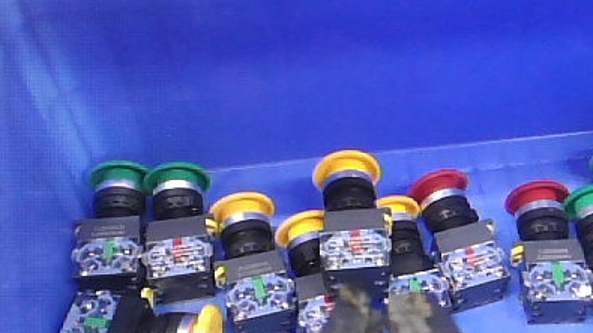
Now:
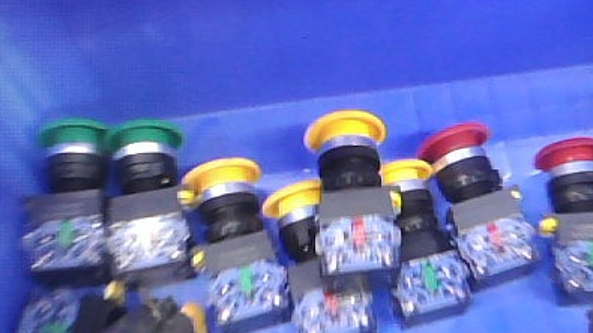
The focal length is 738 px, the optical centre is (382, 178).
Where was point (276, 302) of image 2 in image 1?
[285, 306]
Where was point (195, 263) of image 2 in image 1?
[217, 275]
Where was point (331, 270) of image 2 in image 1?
[332, 269]
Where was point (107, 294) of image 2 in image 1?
[141, 296]
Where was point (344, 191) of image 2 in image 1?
[345, 210]
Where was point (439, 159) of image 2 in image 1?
[425, 198]
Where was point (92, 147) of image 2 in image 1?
[134, 184]
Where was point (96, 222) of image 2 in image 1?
[135, 241]
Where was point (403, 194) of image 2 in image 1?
[393, 221]
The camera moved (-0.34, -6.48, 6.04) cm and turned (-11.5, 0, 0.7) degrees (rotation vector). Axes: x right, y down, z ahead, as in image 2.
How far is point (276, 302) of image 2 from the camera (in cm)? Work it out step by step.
Match in image 1: (285, 306)
Lens distortion: small
Without the rotation = (285, 306) rotated by (11.5, 0, -0.7) degrees = (287, 158)
Parallax in y = 158 − 302 = -144 px
Pixels from centre = 158 − 178 = -20 px
Depth = (focal length × move down − pixels from centre × move ahead) ÷ parallax = (738 × (-6.48) − (-20) × 6.04) ÷ (-144) = (-4782.24 − (-120.8)) ÷ (-144) = -4661.44 ÷ (-144) = 32.4 cm
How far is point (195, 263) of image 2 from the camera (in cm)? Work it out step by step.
Match in image 1: (217, 275)
Lens distortion: small
Without the rotation = (217, 275) rotated by (11.5, 0, -0.7) degrees = (218, 128)
Parallax in y = 128 − 263 = -135 px
Pixels from centre = 128 − 178 = -50 px
Depth = (focal length × move down − pixels from centre × move ahead) ÷ parallax = (738 × (-6.48) − (-50) × 6.04) ÷ (-135) = (-4782.24 − (-302)) ÷ (-135) = -4480.24 ÷ (-135) = 33.2 cm
